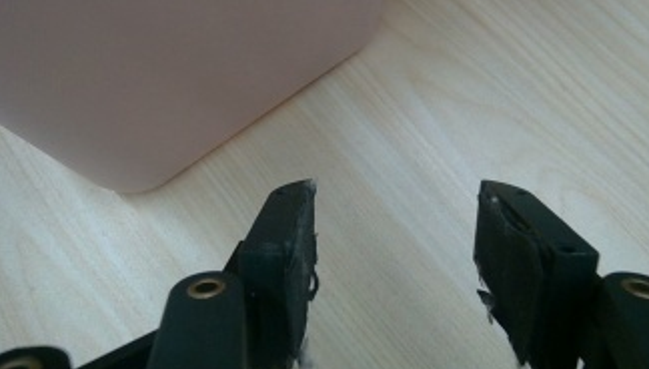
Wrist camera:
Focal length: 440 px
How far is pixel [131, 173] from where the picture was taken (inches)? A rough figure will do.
~7in
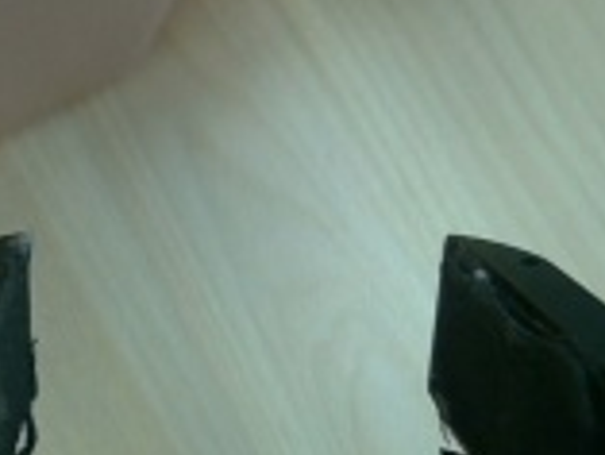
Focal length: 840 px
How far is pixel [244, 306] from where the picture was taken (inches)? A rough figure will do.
~10in
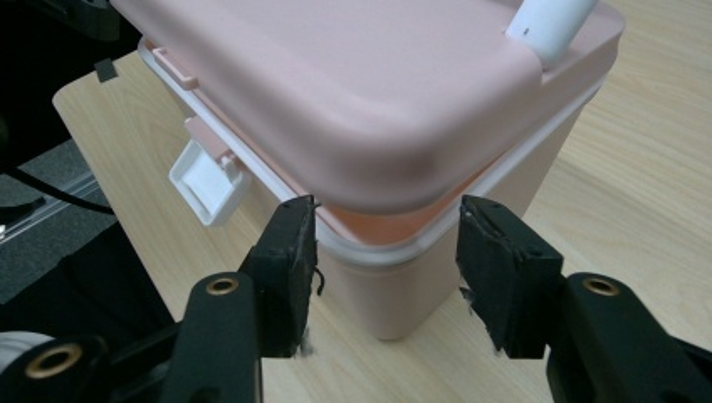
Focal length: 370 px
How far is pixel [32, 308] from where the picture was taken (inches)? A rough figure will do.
~14in
